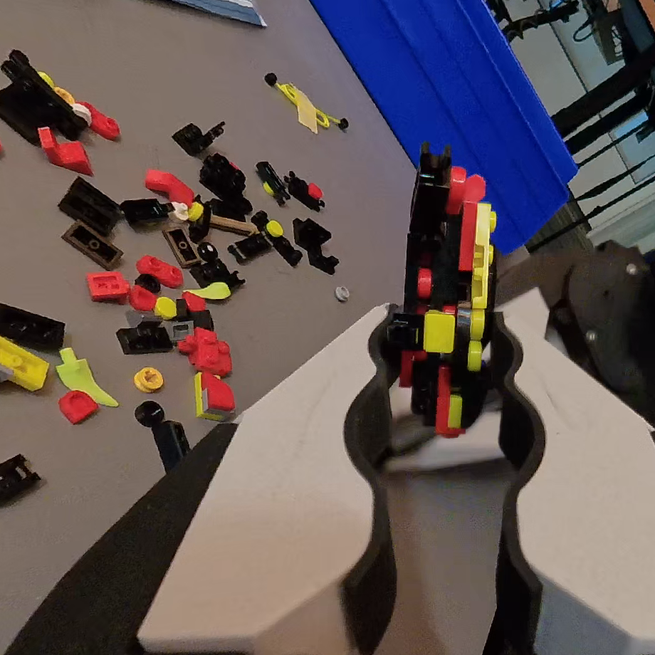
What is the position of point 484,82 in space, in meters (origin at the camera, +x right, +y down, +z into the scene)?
(0.128, -0.193, 0.449)

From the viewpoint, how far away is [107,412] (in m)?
0.186

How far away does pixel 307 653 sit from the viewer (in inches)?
2.58

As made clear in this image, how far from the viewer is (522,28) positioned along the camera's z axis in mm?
3090

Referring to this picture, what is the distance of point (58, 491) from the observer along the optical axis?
164 mm

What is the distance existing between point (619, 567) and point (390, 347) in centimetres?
7.1

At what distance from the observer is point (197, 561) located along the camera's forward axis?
76mm

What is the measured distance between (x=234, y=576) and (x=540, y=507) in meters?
0.041

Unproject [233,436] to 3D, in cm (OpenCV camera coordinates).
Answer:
(-1.4, 1.8, 9.7)

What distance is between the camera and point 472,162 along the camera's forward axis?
479mm

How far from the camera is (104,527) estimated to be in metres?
0.167

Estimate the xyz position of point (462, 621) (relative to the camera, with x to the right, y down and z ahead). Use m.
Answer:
(0.063, 0.136, 0.249)

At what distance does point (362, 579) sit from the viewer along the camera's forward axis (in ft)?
0.228

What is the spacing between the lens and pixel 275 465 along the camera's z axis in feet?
0.293

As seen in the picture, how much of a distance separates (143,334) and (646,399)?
0.731ft
